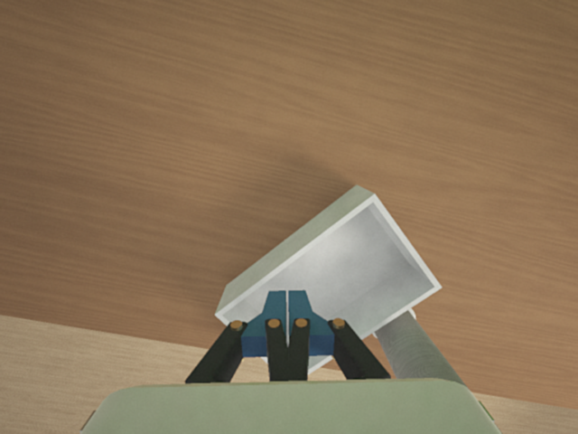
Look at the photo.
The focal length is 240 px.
### Between the spot at x=489, y=231 and the spot at x=157, y=24, which is further from where the shot was taken?
spot at x=489, y=231

### Between the spot at x=343, y=72 and the bin at x=338, y=269, which is further from where the shot was taken?
bin at x=338, y=269

### Between the spot at x=68, y=183 and the spot at x=0, y=345, which is further from where the shot was taken?
spot at x=0, y=345

### What depth does the camera see the spot at x=386, y=254 at (centimetres)? Just the number.
45.1

### What distance separates the spot at x=509, y=56 from the camera (centimetres)? Just the number.
36.9

